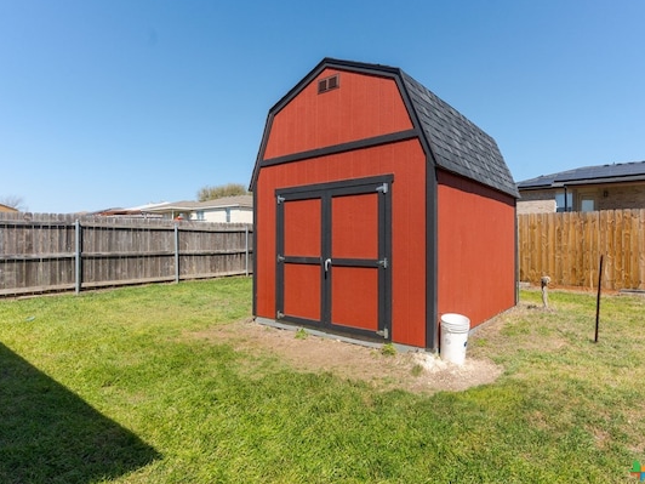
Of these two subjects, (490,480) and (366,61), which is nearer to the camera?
(490,480)

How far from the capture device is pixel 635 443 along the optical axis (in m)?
2.37

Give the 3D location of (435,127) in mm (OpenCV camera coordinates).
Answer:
(1730, -1727, 4877)

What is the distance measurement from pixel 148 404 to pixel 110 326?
3684 millimetres

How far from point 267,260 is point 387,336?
109 inches

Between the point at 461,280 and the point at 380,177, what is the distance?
6.78 ft

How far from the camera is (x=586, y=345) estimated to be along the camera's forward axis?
183 inches

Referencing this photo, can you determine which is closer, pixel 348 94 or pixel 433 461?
pixel 433 461

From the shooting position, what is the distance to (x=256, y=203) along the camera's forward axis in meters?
6.69

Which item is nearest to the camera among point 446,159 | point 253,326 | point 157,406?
point 157,406

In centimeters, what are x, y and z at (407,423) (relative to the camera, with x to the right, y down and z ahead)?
(72, 151, 273)

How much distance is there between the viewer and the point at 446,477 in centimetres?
207

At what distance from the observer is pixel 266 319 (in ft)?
21.0

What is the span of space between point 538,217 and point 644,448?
896cm

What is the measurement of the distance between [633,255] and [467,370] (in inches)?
310

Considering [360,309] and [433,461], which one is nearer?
[433,461]

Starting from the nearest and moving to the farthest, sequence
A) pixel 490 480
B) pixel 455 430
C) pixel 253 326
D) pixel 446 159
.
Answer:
pixel 490 480, pixel 455 430, pixel 446 159, pixel 253 326

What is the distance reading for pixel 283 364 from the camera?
4.34 meters

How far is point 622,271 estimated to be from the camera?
838 centimetres

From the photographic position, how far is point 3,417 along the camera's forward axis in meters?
3.06

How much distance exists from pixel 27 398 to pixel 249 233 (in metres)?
10.9

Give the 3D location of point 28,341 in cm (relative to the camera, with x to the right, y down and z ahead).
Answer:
(-441, 149, 533)

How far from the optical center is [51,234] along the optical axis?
30.7 feet
